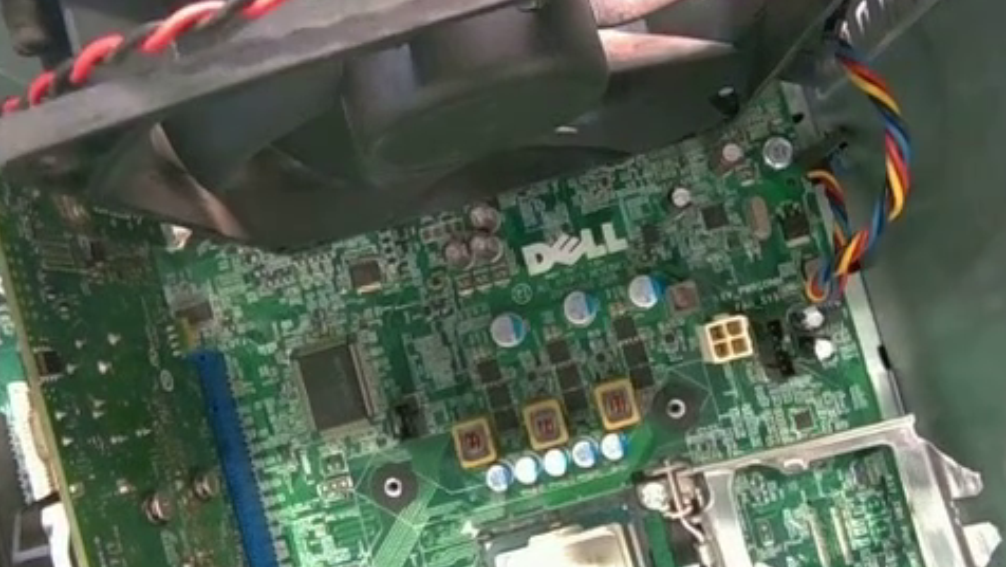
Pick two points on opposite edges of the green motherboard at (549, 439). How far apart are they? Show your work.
True size: about 18.5 cm
Edges: (63, 495), (878, 402)
Size in pixels = sqrt((878 - 63)^2 + (495 - 402)^2) = 820 px
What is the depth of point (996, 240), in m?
0.155
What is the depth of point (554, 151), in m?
0.163
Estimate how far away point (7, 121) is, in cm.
7.7
